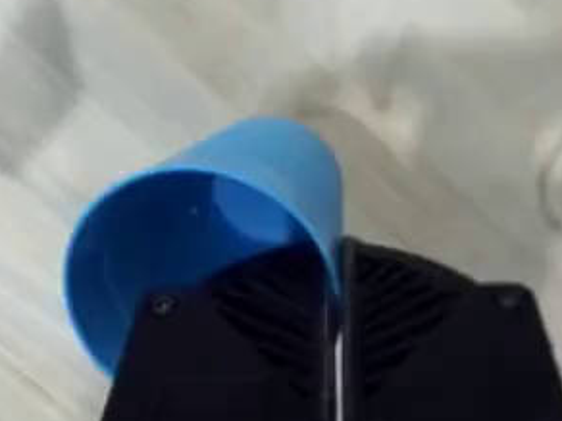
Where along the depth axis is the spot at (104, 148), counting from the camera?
Estimated at 39.5 centimetres.
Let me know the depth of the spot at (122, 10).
37.6 centimetres, roughly.
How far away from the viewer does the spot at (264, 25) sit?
Somewhere near 36.8 centimetres.
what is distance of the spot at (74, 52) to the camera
It's roughly 38.5 centimetres from the lens.
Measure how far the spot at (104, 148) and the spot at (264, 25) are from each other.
Around 11.2 centimetres, point to point.
